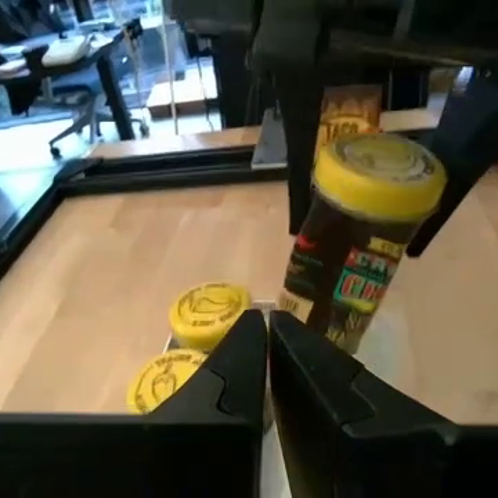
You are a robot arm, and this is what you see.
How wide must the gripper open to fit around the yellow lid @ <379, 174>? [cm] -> about 4.6 centimeters
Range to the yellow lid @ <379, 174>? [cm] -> about 16.0 centimeters
